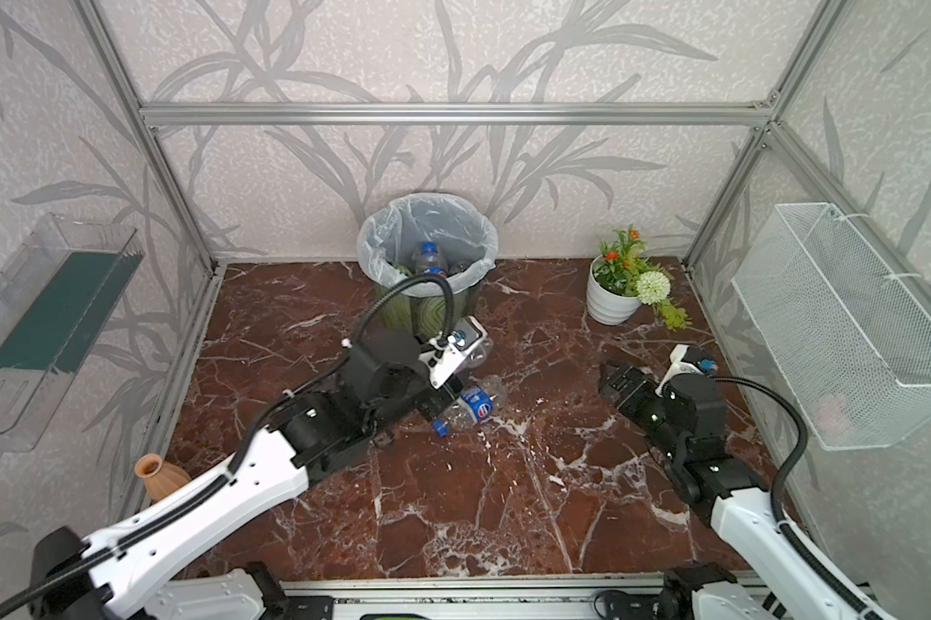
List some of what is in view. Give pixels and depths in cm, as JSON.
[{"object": "white flower pot", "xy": [609, 307], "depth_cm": 105.3}, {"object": "artificial green flower plant", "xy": [624, 264], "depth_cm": 100.9}]
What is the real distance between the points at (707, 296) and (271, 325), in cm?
102.5
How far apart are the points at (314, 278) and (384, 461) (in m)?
0.495
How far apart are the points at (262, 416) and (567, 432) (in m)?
0.624
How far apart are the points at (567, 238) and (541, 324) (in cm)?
25.4
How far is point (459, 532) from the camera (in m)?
0.838
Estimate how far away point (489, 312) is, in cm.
113.7
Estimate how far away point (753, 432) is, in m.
0.954
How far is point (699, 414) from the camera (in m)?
0.613
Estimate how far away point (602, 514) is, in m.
0.857
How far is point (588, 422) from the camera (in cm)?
96.4
